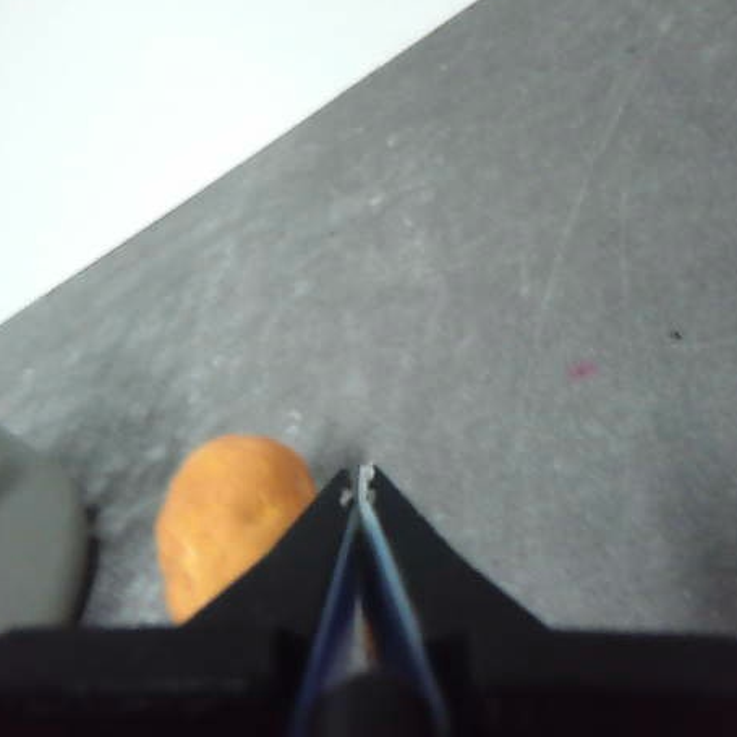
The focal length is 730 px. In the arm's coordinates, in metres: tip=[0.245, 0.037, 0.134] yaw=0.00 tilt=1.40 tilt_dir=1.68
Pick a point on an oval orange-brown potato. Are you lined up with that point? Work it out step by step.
Oval orange-brown potato: pixel (240, 489)
Going straight down, the gripper lands: below the image
Error right in the image ≈ -0.094 m
Error up in the image ≈ 0.106 m
Image right, in the arm's axes = (cos(yaw), sin(yaw)) = (cos(0.00), sin(0.00)) = (1.000, 0.000)
Image up, in the arm's axes = (-sin(yaw), cos(yaw)) = (0.000, 1.000)
Move = error right × image right + error up × image up = -0.094 × (1.000, 0.000) + 0.106 × (0.000, 1.000) = (-0.094, 0.106) m
Goal = tip + move = (0.245, 0.037) + (-0.094, 0.106) = (0.151, 0.143) m
Distance to move = √((-0.094)² + 0.106²) = 0.142 m
Lined up (within 0.02 m)? 0.142 ≥ 0.02, so no
